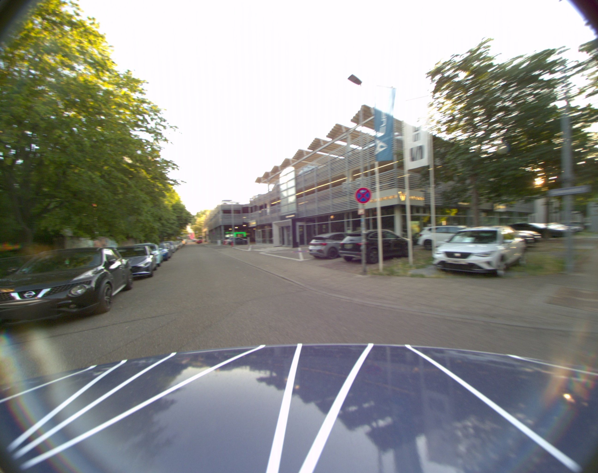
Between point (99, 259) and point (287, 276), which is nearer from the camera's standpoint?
point (99, 259)

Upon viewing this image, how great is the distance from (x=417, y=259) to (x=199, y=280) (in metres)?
10.1

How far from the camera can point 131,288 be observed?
7487mm

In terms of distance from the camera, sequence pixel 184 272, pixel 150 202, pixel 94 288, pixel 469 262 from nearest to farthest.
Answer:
pixel 94 288, pixel 469 262, pixel 184 272, pixel 150 202

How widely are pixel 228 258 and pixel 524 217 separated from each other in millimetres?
42929

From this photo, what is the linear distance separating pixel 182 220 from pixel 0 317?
49.9 metres

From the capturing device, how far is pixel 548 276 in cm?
645

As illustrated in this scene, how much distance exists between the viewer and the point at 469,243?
7.11 meters

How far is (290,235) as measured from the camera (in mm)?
24918

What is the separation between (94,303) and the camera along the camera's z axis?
4.50 m

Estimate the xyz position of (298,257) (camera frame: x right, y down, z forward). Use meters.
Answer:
(-0.10, 1.36, 15.10)

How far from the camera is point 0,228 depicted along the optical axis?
969 centimetres

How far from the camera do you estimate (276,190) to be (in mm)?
27564

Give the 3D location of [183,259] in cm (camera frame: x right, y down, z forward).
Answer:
(-1011, 180, 1816)

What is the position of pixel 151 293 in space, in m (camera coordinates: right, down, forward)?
(-4.93, 1.80, 6.96)

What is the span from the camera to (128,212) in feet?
38.5

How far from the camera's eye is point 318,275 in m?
8.74

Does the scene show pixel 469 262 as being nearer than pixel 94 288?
No

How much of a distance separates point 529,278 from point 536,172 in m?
5.53

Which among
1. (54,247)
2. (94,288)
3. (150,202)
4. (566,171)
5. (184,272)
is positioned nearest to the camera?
(94,288)

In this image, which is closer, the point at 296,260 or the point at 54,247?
the point at 296,260

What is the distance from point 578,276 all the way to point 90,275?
45.1 ft

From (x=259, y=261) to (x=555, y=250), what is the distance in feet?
60.0
